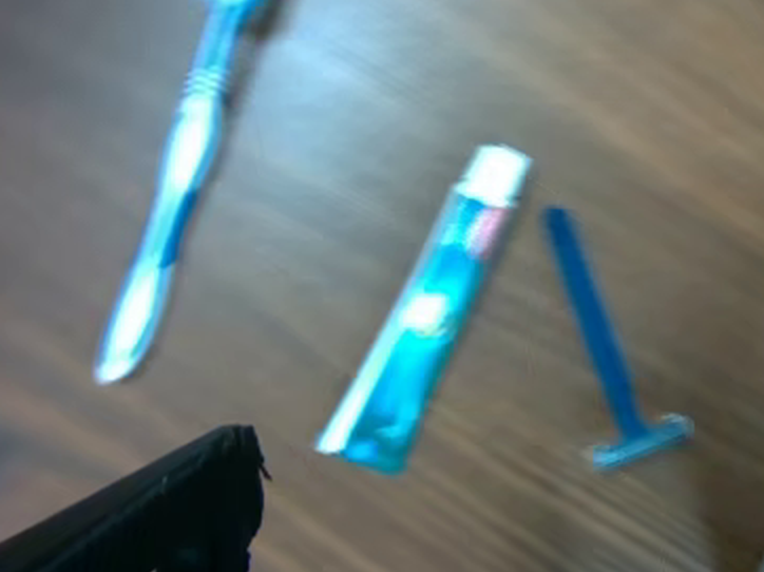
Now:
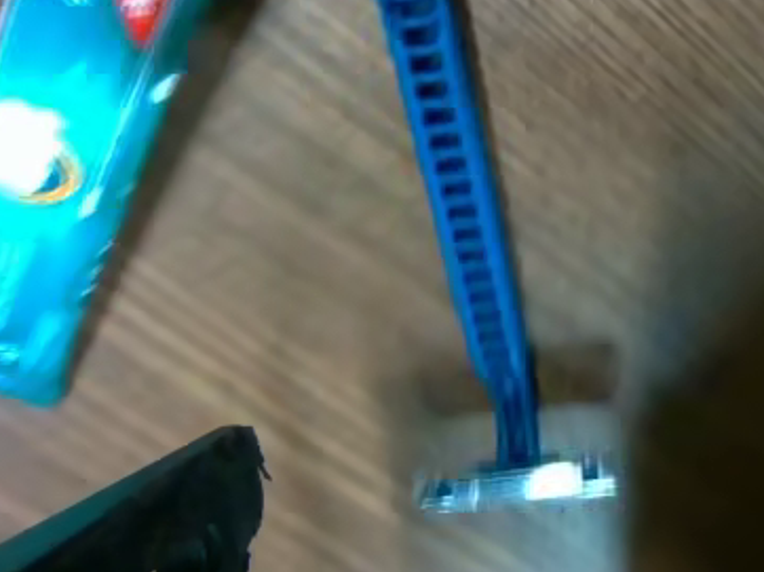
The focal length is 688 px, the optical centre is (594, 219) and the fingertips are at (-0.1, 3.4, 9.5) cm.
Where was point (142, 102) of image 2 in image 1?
[472, 288]
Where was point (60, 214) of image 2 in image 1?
[431, 342]
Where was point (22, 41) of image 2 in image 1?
[440, 266]
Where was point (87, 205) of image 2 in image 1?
[442, 338]
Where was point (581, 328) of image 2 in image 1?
[648, 367]
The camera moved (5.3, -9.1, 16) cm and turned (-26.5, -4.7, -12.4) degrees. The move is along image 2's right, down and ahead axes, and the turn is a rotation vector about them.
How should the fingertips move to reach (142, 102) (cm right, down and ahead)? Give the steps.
Match in image 1: (472, 288)
Lens distortion: small
Without the rotation = (472, 288) rotated by (26.5, 4.7, 12.4) degrees = (547, -63)
Shift in x = 547 − 142 = 405 px
Pixels from centre = 547 − 594 = -47 px
Depth = (focal length × move right − pixels from centre × move ahead) / shift = (688 × 5.3 − (-47) × 16) / 405 = (3646.4 − (-752)) / 405 = 4398.4 / 405 = 10.9 cm
Right of the camera = (x − centre x) × depth / focal length = (142 − 594) × 10.9 / 688 = -7.2 cm
Down from the camera = (y − centre y) × depth / focal length = (102 − 219) × 10.9 / 688 = -1.9 cm
Offset = (right, down, depth) − fingertips = (-7.2, -1.9, 10.9) − (-0.1, 3.4, 9.5) = (-7.1, -5.3, 1.4) cm
Would closing now pinch that exact spot? no
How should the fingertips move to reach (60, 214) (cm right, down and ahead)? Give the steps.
Match in image 1: (431, 342)
Lens distortion: small
Without the rotation = (431, 342) rotated by (26.5, 4.7, 12.4) degrees = (498, -13)
Shift in x = 498 − 60 = 438 px
Pixels from centre = 498 − 594 = -96 px
Depth = (focal length × move right − pixels from centre × move ahead) / shift = (688 × 5.3 − (-96) × 16) / 438 = (3646.4 − (-1536)) / 438 = 5182.4 / 438 = 11.8 cm
Right of the camera = (x − centre x) × depth / focal length = (60 − 594) × 11.8 / 688 = -9.2 cm
Down from the camera = (y − centre y) × depth / focal length = (214 − 219) × 11.8 / 688 = -0.1 cm
Offset = (right, down, depth) − fingertips = (-9.2, -0.1, 11.8) − (-0.1, 3.4, 9.5) = (-9.1, -3.5, 2.3) cm
Would closing now pinch that exact spot? no
